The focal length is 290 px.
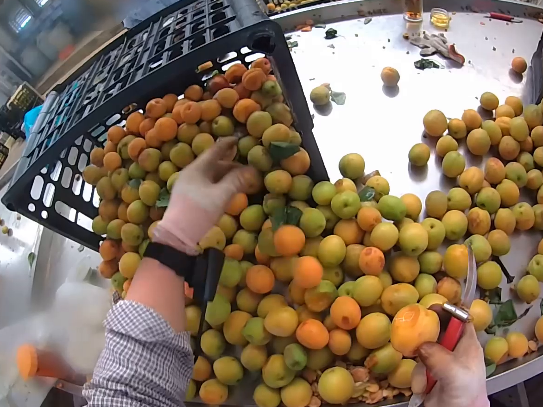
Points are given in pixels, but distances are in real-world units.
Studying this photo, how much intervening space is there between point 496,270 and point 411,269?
140mm

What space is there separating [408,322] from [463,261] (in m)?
0.165

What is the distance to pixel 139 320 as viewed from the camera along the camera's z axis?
25.8 cm

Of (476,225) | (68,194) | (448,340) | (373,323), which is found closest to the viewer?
(448,340)

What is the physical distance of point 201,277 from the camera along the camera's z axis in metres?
0.331

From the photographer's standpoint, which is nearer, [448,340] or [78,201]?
[448,340]

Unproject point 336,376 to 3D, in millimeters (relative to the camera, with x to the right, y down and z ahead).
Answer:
(82, 216, 304)

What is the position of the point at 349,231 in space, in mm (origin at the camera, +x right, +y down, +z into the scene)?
(118, 42, 420)

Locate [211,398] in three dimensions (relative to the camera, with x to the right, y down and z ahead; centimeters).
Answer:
(-9.2, 29.4, 35.3)

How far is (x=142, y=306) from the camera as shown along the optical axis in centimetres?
27.3

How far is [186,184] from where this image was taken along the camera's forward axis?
338mm

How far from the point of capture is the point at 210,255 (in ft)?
1.152

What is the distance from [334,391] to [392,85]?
23.69 inches

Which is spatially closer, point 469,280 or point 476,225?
point 469,280

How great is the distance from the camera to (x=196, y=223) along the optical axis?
0.326 metres

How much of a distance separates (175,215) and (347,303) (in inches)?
9.33

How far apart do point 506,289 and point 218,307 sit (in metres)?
0.465

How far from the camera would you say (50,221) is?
404 millimetres

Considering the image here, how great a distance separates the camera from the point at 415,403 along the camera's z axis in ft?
0.756

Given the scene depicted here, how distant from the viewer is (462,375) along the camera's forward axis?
0.175 m

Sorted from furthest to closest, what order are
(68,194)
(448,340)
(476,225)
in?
(68,194)
(476,225)
(448,340)

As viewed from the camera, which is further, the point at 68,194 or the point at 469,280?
the point at 68,194

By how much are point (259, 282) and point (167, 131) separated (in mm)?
310
